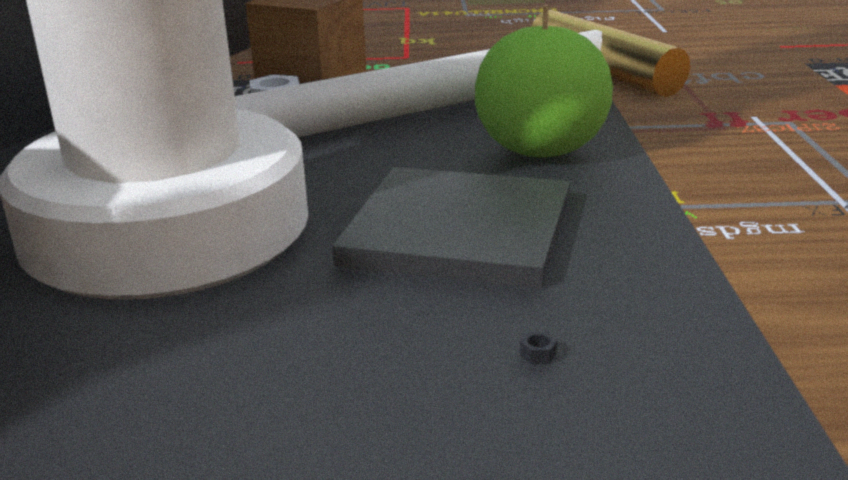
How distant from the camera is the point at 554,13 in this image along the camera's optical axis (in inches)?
21.61

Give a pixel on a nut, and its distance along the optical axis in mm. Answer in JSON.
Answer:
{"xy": [538, 347], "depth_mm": 262}

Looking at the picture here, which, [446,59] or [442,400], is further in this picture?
[446,59]

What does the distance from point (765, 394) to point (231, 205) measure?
0.577 feet

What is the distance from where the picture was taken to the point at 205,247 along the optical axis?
0.980ft

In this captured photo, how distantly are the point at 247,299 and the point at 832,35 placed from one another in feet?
1.518

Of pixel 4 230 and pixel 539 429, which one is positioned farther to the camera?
pixel 4 230

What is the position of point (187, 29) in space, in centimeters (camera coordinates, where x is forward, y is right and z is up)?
(29.3, -7.8, 6.9)

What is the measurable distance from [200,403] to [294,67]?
28.9 centimetres

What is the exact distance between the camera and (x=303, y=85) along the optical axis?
0.432 meters

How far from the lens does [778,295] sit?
0.296 m

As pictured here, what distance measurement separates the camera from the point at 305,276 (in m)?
0.315

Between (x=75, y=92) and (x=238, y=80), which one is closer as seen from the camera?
(x=75, y=92)

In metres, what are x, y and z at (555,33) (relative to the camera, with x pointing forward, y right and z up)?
(0.386, 0.057, 0.089)

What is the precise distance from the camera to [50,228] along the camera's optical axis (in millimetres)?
292

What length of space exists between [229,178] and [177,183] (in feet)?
0.057

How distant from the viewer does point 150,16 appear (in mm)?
283

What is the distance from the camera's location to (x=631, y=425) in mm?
238
